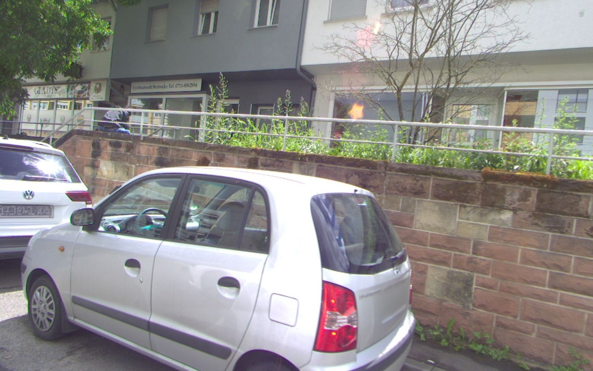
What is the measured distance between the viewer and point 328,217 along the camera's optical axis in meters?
2.15

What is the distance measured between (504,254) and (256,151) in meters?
3.18

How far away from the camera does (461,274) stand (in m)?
3.71

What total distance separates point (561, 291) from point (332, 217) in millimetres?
2428

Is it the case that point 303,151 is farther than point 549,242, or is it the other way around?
point 303,151

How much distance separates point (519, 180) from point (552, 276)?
873 mm

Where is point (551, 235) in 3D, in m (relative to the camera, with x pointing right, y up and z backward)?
(2.26, -0.43, -3.30)

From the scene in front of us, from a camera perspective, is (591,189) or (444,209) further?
(444,209)

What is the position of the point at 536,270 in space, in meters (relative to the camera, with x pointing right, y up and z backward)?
(2.18, -0.74, -3.37)

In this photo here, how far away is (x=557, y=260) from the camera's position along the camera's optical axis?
10.7 feet

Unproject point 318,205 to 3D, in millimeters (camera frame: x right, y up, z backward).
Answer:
(129, -110, -2207)

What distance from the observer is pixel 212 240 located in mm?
4171

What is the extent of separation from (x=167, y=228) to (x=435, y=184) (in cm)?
266

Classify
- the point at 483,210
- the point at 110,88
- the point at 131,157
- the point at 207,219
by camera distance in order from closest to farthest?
the point at 483,210 < the point at 207,219 < the point at 131,157 < the point at 110,88

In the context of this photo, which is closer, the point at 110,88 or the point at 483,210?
the point at 483,210

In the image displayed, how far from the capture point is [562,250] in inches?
128

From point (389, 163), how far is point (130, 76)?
13390mm

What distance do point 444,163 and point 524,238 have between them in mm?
1123

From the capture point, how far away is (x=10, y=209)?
454 centimetres

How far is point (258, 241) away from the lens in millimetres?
3890

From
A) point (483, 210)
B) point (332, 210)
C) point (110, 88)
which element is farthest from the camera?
point (110, 88)

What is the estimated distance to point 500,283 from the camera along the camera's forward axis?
11.5 feet

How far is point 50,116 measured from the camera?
18654mm
